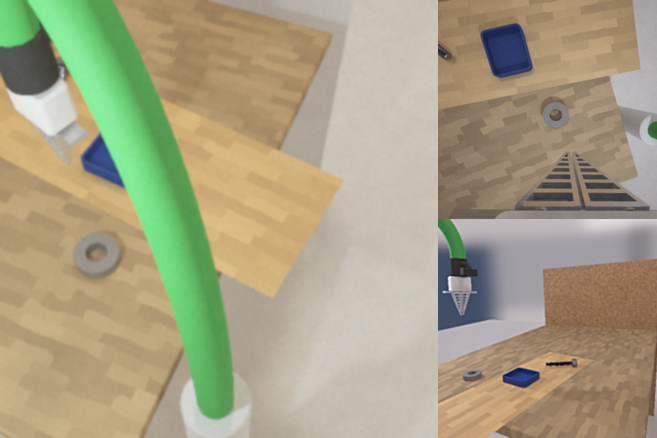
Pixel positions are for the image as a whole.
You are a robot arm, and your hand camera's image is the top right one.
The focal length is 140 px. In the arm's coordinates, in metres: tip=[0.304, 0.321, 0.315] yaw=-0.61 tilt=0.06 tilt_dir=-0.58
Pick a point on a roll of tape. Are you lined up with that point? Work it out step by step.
Roll of tape: pixel (558, 121)
Where the gripper would land: (559, 114)
Error right in the picture ≈ -0.005 m
Error up in the picture ≈ -0.015 m
Picture right, in the arm's axes = (cos(yaw), sin(yaw)) = (cos(-0.61), sin(-0.61)) = (0.820, -0.573)
Picture up, in the arm's axes = (-sin(yaw), cos(yaw)) = (0.573, 0.820)
Move = error right × picture right + error up × picture up = -0.005 × (0.820, -0.573) + (-0.015) × (0.573, 0.820) = (-0.013, -0.009) m
Goal = tip + move = (0.304, 0.321) + (-0.013, -0.009) = (0.291, 0.312) m
Length of the move = √((-0.013)² + (-0.009)²) = 0.016 m
Lined up (within 0.02 m)? 0.016 < 0.02, so yes
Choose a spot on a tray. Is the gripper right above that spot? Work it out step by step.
Tray: pixel (506, 50)
Where the gripper would land: (559, 114)
Error right in the picture ≈ -0.136 m
Error up in the picture ≈ 0.160 m
Picture right, in the arm's axes = (cos(yaw), sin(yaw)) = (cos(-0.61), sin(-0.61)) = (0.820, -0.573)
Picture up, in the arm's axes = (-sin(yaw), cos(yaw)) = (0.573, 0.820)
Move = error right × picture right + error up × picture up = -0.136 × (0.820, -0.573) + 0.160 × (0.573, 0.820) = (-0.020, 0.209) m
Goal = tip + move = (0.304, 0.321) + (-0.020, 0.209) = (0.284, 0.530) m
Length of the move = √((-0.020)² + 0.209²) = 0.210 m
Lined up (within 0.02 m)? 0.210 ≥ 0.02, so no
